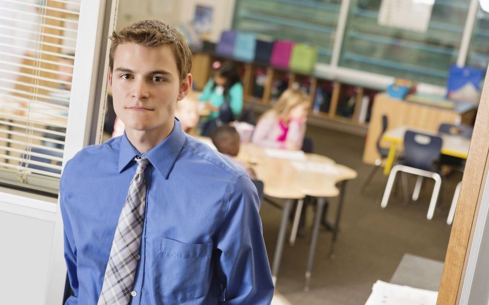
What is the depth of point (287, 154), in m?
5.105
